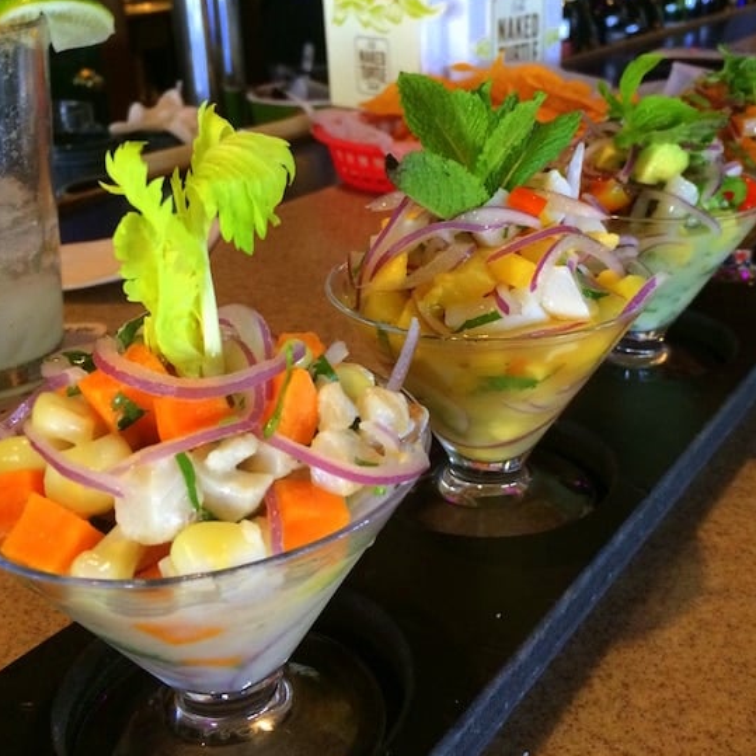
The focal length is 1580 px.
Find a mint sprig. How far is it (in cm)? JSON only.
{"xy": [471, 143], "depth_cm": 52.9}
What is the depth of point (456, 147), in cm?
53.0
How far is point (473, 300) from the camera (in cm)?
51.6
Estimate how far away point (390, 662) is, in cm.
48.9
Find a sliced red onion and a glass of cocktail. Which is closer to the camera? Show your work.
Sliced red onion: at (181, 385), depth: about 42.1 cm
Glass of cocktail: at (493, 341), depth: about 50.5 cm
Depths: 42.1 < 50.5
Closer to the camera: sliced red onion
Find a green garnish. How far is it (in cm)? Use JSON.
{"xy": [184, 233], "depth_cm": 41.8}
